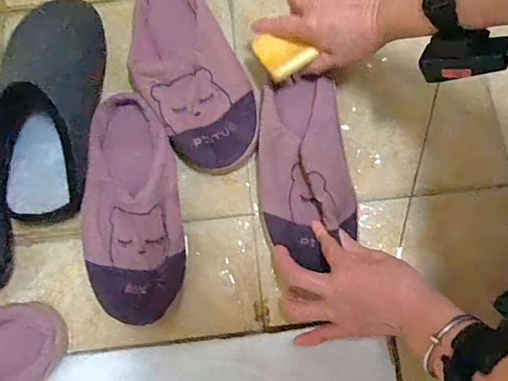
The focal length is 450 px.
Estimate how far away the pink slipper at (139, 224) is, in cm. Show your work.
Edge pixels: (116, 94), (142, 326)
True size parallel to the image plane ≈ 25.1 cm
Apparent size = √((142 − 116)² + (326 − 94)²) = 233 px
Distance from the camera = focal length × true size / apparent size = 450 × 25.1 / 233 = 48.5 cm
